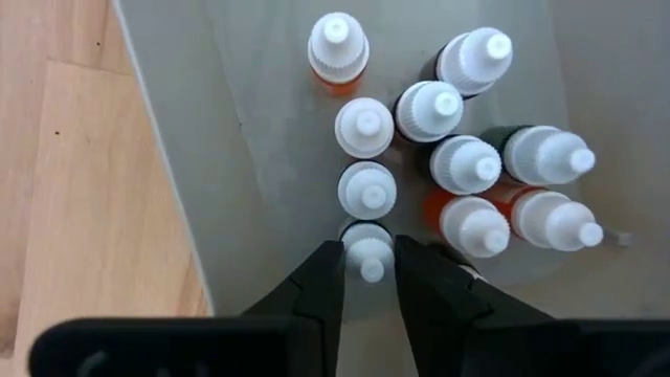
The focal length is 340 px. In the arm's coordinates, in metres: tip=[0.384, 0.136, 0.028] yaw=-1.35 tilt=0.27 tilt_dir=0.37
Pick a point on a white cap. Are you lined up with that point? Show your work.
White cap: at (466, 163)
Spot straight below the gripper: (368, 247)
Offset right in the picture ≈ 0.027 m
Offset up in the picture ≈ 0.027 m
Picture right, in the arm's axes = (cos(yaw), sin(yaw)) = (cos(-1.35), sin(-1.35)) = (0.219, -0.976)
Picture up, in the arm's axes = (-sin(yaw), cos(yaw)) = (0.976, 0.219)
Move = offset right × picture right + offset up × picture up = 0.027 × (0.219, -0.976) + 0.027 × (0.976, 0.219) = (0.032, -0.020) m
Target = tip + move = (0.384, 0.136) + (0.032, -0.020) = (0.416, 0.116) m
Length of the move = √(0.032² + (-0.020)²) = 0.038 m
Lined up (within 0.02 m)? 0.038 ≥ 0.02, so no
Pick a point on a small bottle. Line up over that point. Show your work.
Small bottle: at (366, 186)
Spot straight below the gripper: (368, 247)
Offset right in the picture ≈ -0.001 m
Offset up in the picture ≈ 0.020 m
Picture right, in the arm's axes = (cos(yaw), sin(yaw)) = (cos(-1.35), sin(-1.35)) = (0.219, -0.976)
Picture up, in the arm's axes = (-sin(yaw), cos(yaw)) = (0.976, 0.219)
Move = offset right × picture right + offset up × picture up = -0.001 × (0.219, -0.976) + 0.020 × (0.976, 0.219) = (0.019, 0.005) m
Target = tip + move = (0.384, 0.136) + (0.019, 0.005) = (0.403, 0.141) m
Length of the move = √(0.019² + 0.005²) = 0.01965 m
Lined up to begin with (within 0.02 m)? 0.01965 < 0.02, so yes
